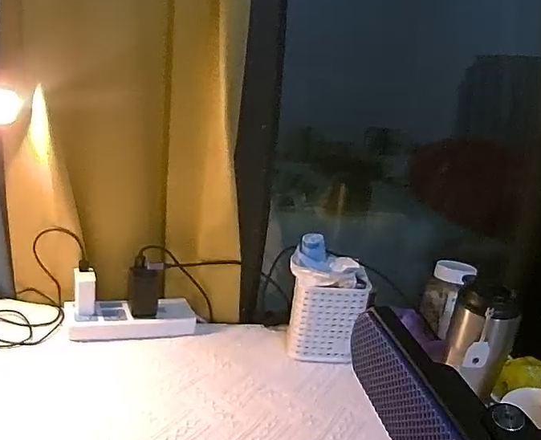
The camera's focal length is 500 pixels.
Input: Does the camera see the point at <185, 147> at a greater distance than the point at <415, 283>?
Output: No.
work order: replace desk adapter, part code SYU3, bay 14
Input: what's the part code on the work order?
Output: the part code is SYU3.
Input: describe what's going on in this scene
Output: a pale tabletop sits by a dark window with a yellow curtain, lit by a warm lamp on the left. there's a power strip with chargers plugged in, a basket in the middle, and a jar and a metal tumbler over on the right. a dark gripper part pokes in at the lower right.
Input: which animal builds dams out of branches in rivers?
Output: a beaver
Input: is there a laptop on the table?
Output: no, there's no laptop in view.
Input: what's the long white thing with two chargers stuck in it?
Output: a power strip
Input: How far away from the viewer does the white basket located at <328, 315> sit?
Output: Around 0.650 m.
